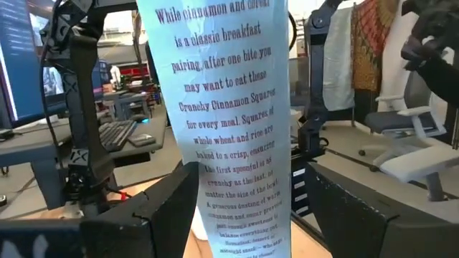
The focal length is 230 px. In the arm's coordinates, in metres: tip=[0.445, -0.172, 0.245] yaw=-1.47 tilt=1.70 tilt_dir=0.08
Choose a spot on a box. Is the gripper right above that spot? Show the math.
Box: pixel (240, 214)
Spot straight below the gripper: (253, 171)
Gap right in the image: about -0.009 m
Gap up in the image: about 0.008 m (measured in the arm's xy plane; from this camera angle, the point appears below the landing spot)
Image right, in the arm's axes = (cos(yaw), sin(yaw)) = (cos(-1.47), sin(-1.47)) = (0.101, -0.995)
Image up, in the arm's axes = (-sin(yaw), cos(yaw)) = (0.995, 0.101)
Move = gap right * image right + gap up * image up = -0.009 * (0.101, -0.995) + 0.008 * (0.995, 0.101) = (0.007, 0.010) m
Target = tip + move = (0.445, -0.172) + (0.007, 0.010) = (0.452, -0.162) m
Length of the move = sqrt(0.007^2 + 0.010^2) = 0.012 m
Lined up (within 0.02 m)? 0.012 < 0.02, so yes
